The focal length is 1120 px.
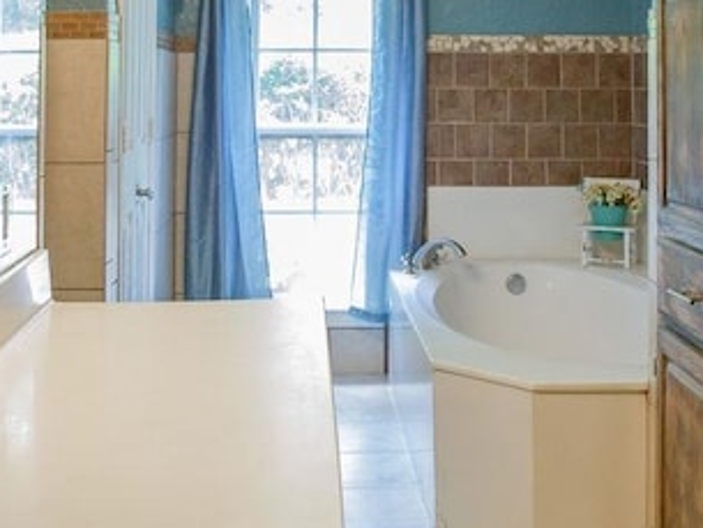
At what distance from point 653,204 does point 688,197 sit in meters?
0.24

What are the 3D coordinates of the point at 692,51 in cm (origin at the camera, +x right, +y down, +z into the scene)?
(71, -44, 234)

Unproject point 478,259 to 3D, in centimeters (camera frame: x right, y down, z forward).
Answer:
(56, -2, 490)

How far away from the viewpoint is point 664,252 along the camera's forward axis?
8.42 ft

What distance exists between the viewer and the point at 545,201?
4974mm

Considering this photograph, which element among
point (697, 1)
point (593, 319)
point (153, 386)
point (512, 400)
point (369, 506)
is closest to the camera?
point (153, 386)

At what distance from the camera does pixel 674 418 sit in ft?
8.25

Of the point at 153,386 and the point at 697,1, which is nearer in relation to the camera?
the point at 153,386

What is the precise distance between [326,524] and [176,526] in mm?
140

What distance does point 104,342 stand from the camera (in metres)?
1.93

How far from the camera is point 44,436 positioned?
1357 mm

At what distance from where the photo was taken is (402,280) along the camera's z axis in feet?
14.9

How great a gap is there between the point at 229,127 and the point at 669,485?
2.82 meters

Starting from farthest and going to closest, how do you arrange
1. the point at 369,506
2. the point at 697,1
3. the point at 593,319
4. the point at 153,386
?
the point at 593,319
the point at 369,506
the point at 697,1
the point at 153,386

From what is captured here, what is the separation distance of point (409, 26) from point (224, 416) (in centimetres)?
364

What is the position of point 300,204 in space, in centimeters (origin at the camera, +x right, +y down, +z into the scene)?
(-23, -28, 518)

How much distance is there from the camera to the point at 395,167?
4.90 m

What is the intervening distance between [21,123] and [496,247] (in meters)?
2.77

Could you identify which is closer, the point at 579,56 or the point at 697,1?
the point at 697,1

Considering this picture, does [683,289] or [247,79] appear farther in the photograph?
[247,79]

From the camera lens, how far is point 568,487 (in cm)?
285

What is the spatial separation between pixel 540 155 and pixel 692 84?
263 cm

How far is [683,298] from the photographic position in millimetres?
2417
